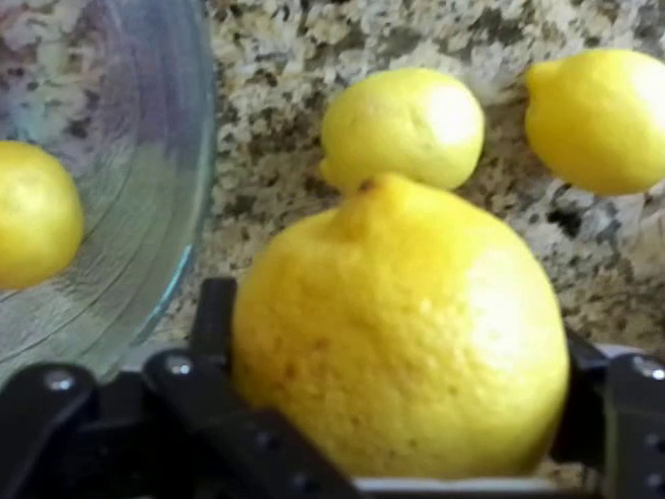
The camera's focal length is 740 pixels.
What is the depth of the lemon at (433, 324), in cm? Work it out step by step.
Real size ≈ 5.6 cm
Edge pixels: (233, 323), (564, 326)
Apparent size = √((564 − 233)² + (326 − 323)²) = 331 px
Depth = focal length × real size / apparent size = 740 × 5.6 / 331 = 12.5 cm
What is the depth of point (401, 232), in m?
0.124
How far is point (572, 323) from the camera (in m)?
0.390
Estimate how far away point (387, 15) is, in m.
0.320
